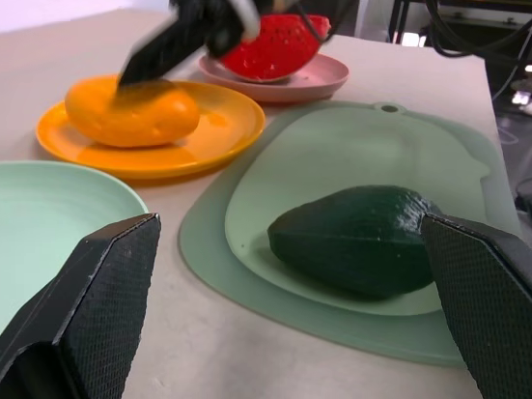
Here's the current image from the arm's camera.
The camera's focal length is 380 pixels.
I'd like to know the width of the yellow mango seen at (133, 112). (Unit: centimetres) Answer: 4.7 cm
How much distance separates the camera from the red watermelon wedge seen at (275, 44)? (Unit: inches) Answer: 18.2 in
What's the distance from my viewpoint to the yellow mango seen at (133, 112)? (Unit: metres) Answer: 0.292 m
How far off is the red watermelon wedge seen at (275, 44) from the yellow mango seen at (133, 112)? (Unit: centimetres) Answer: 23.8 cm
